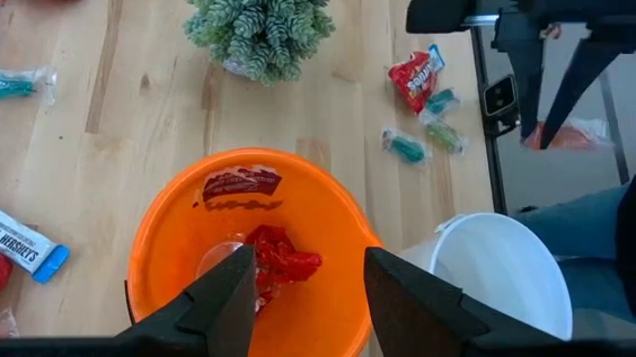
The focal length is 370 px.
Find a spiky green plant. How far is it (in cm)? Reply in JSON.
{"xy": [261, 29], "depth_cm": 32.1}
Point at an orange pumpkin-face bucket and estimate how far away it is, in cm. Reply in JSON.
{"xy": [248, 188], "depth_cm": 29.4}
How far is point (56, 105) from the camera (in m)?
0.358
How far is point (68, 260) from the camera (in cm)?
32.5
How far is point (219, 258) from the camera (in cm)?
34.9
